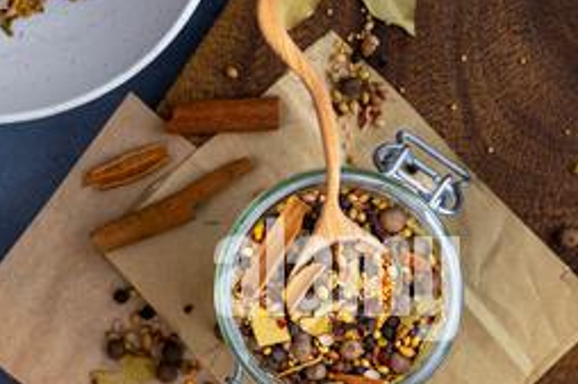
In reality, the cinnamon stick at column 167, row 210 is 0.5 inches wide.
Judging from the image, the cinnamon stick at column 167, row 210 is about 2.8 inches long.
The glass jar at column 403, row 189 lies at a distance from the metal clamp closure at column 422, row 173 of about 1.0 inches.
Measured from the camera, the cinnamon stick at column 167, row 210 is 30.9 inches away.
